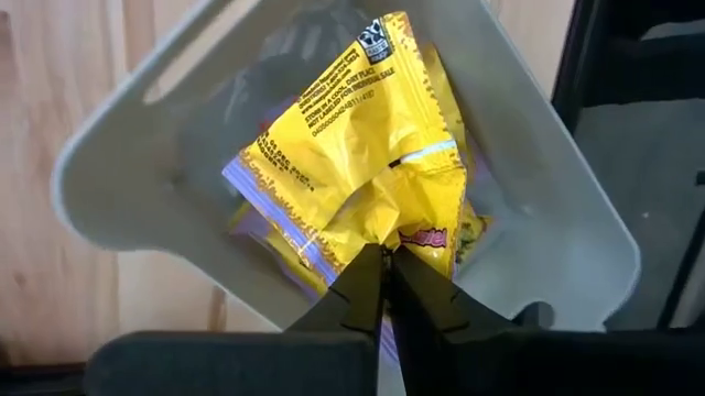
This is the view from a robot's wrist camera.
the spot at (215, 37) vs the spot at (71, 182) depth delta:
6.8 centimetres
camera-to-spot at (480, 87) distance:
14.4 centimetres
the yellow packet @ (353, 144) z distance from camera:
9.7 centimetres
the spot at (324, 176) z-depth:
10.3 centimetres
camera range to the spot at (204, 125):
17.6 centimetres
the spot at (472, 321) camera range:
6.2 centimetres
depth to the spot at (501, 74):
12.7 centimetres
